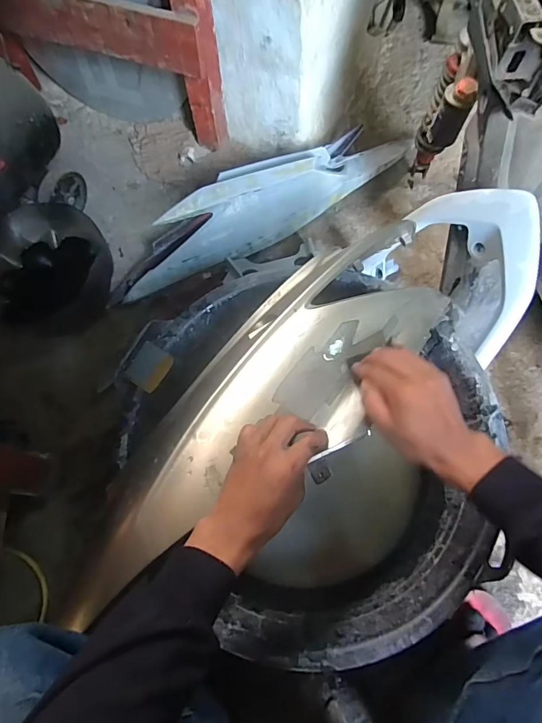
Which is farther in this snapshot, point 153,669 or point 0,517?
point 0,517

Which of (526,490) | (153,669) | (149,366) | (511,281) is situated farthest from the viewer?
(511,281)

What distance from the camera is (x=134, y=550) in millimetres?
429

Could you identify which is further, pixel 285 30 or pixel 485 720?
pixel 285 30

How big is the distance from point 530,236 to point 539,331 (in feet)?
0.996

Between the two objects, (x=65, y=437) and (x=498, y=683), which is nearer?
(x=498, y=683)

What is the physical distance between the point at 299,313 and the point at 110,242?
1.967 ft

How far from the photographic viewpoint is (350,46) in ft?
3.130

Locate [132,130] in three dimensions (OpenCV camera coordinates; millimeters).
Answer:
(-320, -531, 984)

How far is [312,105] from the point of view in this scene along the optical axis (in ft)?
2.853

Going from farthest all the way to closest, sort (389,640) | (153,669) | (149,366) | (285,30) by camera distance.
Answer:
1. (285,30)
2. (149,366)
3. (389,640)
4. (153,669)

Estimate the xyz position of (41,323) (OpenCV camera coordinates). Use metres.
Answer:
(-0.444, -0.074, 0.827)

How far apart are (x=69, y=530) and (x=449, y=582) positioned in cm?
59.0

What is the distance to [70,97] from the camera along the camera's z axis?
102.0 cm

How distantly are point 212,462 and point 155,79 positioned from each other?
2.725 ft

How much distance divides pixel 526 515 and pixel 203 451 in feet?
0.974

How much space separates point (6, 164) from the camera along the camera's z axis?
0.739m

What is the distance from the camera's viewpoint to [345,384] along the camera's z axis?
1.531ft

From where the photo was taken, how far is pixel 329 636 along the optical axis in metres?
0.471

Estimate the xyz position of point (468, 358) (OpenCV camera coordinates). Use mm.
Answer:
(248, -3, 535)

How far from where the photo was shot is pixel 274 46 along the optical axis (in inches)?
29.29

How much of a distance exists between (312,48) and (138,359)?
631mm

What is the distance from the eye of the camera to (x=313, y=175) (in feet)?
2.679
